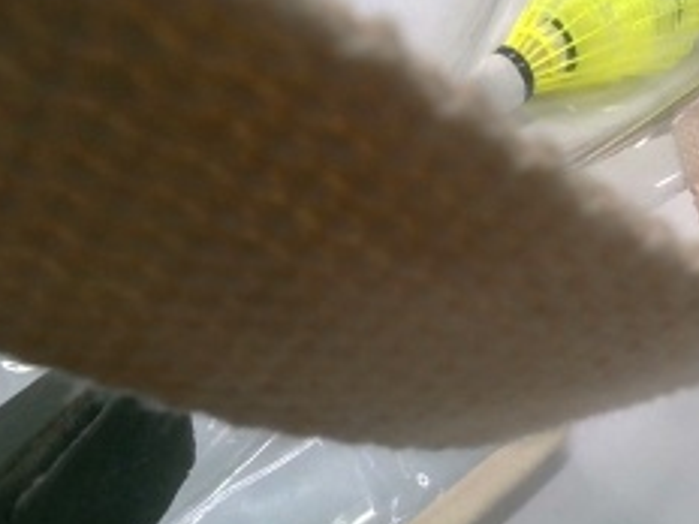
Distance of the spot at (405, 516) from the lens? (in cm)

14.3

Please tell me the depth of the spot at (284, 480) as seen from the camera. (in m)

0.149

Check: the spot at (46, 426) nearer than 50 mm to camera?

no

